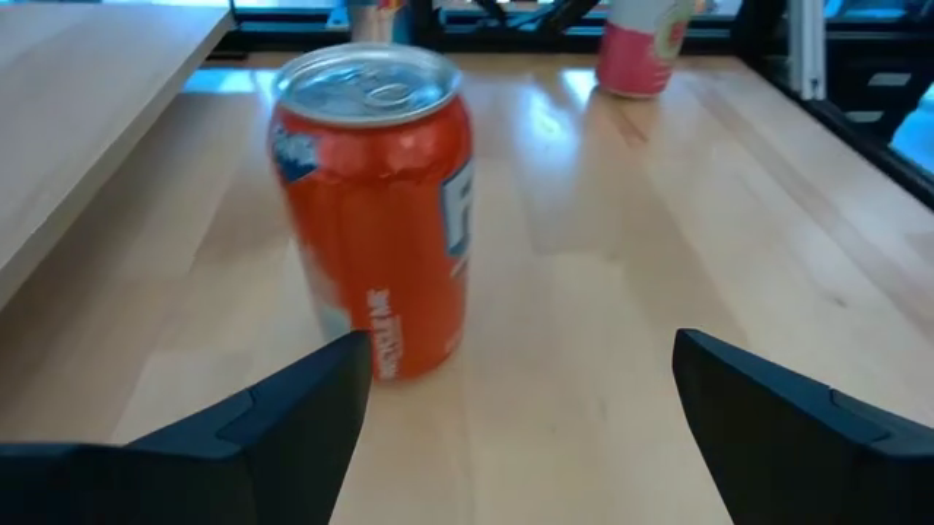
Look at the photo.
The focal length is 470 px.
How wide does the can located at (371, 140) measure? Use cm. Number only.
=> 5.8
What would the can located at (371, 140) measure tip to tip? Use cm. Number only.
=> 12.7
